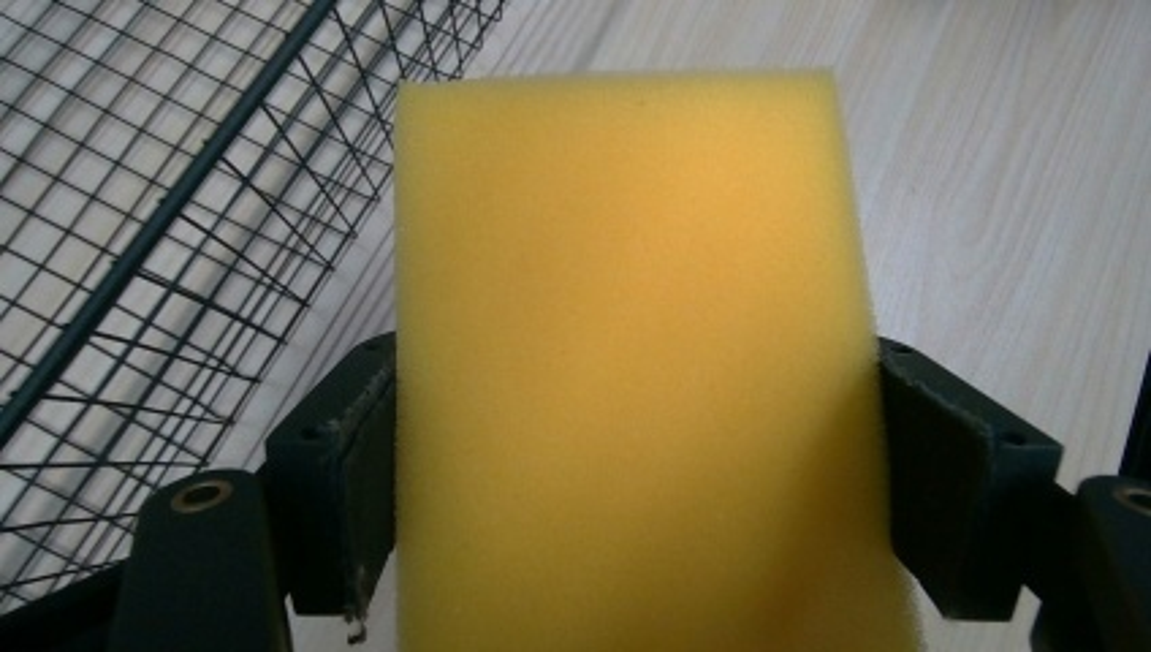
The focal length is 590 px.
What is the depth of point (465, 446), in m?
0.08
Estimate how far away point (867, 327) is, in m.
0.08
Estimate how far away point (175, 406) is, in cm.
17.4
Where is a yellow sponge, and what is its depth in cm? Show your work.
Location: (644, 493)
Opposite edges: (401, 365), (876, 362)
Size in the image = sqrt((876 - 401)**2 + (365 - 362)**2) = 475 px
True size ~ 6.7 cm
Depth = focal length * true size / size in the image = 590 * 6.7 / 475 = 8.3 cm
